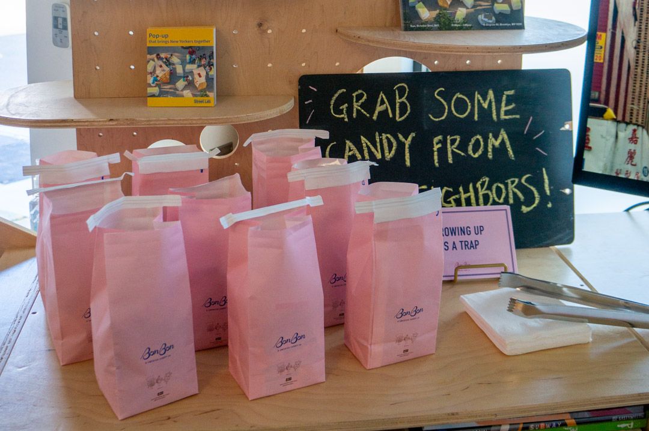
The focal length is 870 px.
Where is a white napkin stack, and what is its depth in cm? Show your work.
Pixel: (519, 326)
Edge pixels: (460, 299), (589, 341)
Size in the image = √((589 − 460)² + (341 − 299)²) = 136 px
Actual size ≈ 17.2 cm
Depth = focal length × actual size ÷ size in the image = 870 × 17.2 ÷ 136 = 110.0 cm
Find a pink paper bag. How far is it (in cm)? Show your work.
Pixel: (142, 307)
Edge pixels: (134, 197), (148, 409)
Size in the image = √((148 − 134)² + (409 − 197)²) = 212 px
Actual size ≈ 23.4 cm
Depth = focal length × actual size ÷ size in the image = 870 × 23.4 ÷ 212 = 96.0 cm
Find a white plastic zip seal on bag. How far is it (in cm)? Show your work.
Pixel: (269, 210)
Edge pixels: (221, 221), (321, 198)
Size in the image = √((321 − 221)² + (221 − 198)²) = 103 px
Actual size ≈ 11.6 cm
Depth = focal length × actual size ÷ size in the image = 870 × 11.6 ÷ 103 = 98.0 cm
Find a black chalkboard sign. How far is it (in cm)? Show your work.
Pixel: (458, 137)
Edge pixels: (298, 92), (571, 170)
Size in the image = √((571 − 298)² + (170 − 92)²) = 284 px
Actual size ≈ 43.6 cm
Depth = focal length × actual size ÷ size in the image = 870 × 43.6 ÷ 284 = 133.6 cm
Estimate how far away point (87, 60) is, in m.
1.240
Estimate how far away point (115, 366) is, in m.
0.952
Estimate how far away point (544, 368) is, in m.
1.056
